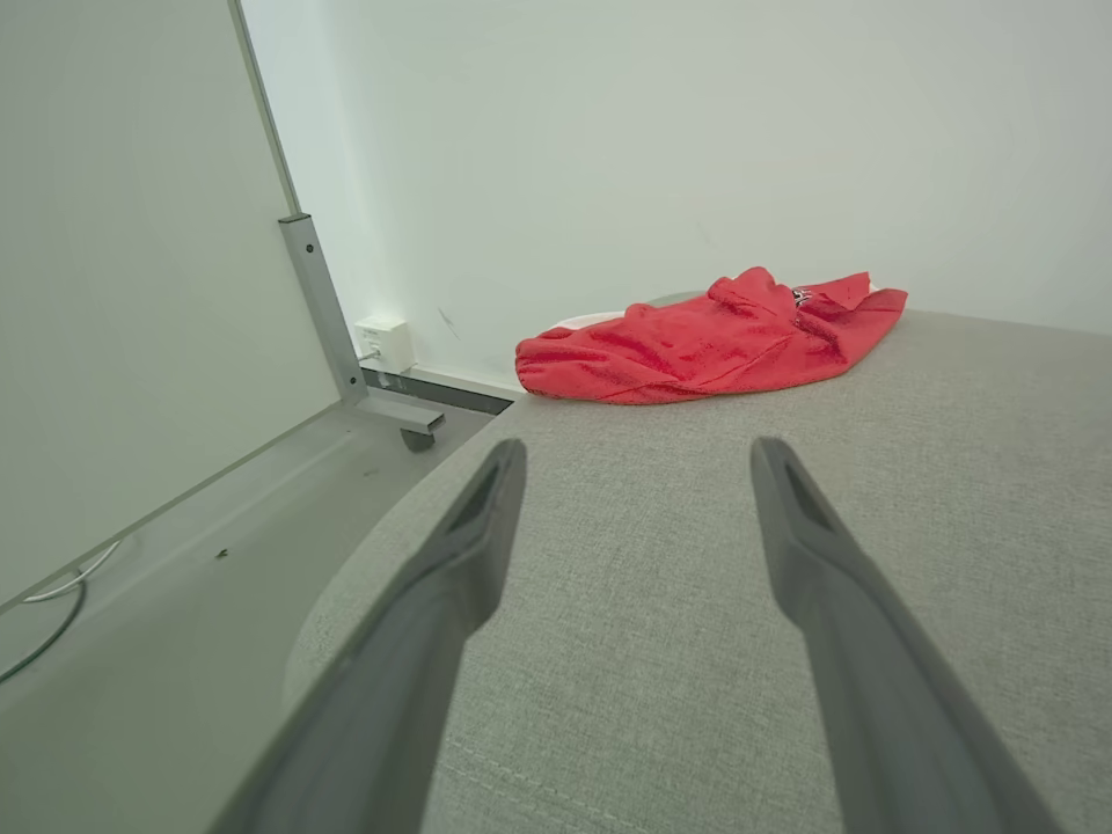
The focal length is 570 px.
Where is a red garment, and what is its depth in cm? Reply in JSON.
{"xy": [756, 337], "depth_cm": 39.7}
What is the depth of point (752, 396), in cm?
37.2
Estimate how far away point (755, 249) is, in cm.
69.9
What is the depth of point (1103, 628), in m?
0.217
